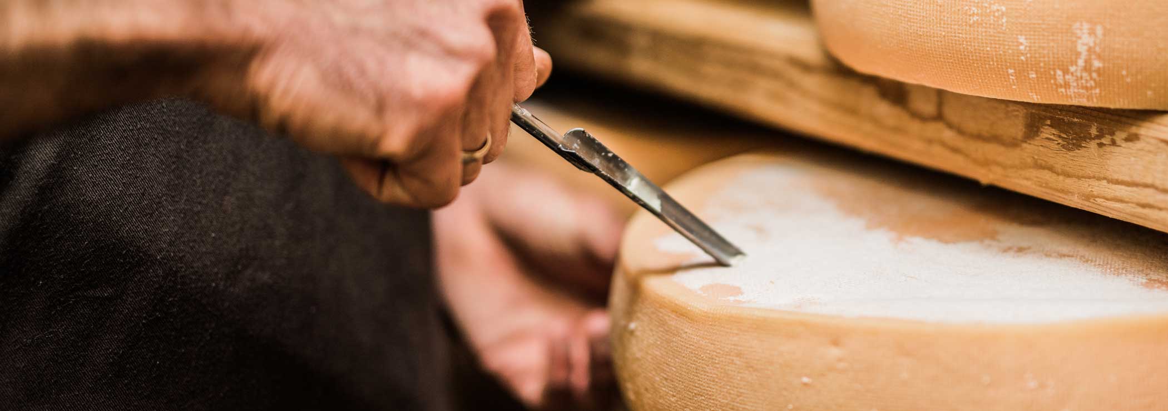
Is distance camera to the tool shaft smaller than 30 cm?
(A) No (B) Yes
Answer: (A)
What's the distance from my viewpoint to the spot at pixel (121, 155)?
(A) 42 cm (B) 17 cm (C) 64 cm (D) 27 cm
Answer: (A)
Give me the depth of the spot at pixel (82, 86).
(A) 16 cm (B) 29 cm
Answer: (B)
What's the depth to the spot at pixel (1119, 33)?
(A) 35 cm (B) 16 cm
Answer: (A)
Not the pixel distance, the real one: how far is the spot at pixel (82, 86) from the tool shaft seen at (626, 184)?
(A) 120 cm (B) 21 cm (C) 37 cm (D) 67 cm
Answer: (B)
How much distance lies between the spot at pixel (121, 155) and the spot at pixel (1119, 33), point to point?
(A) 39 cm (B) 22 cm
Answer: (A)
